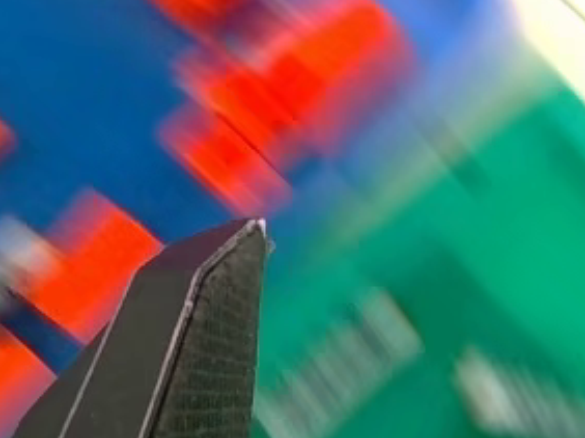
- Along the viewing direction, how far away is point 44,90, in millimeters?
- About 228 millimeters.
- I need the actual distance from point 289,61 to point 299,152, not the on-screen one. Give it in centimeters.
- About 3.0 centimeters.
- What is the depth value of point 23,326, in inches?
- About 8.0 inches.
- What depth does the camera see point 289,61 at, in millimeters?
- About 235 millimeters.
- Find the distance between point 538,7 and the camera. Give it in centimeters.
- About 27.7 centimeters.
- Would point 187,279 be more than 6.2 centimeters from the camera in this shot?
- Yep.
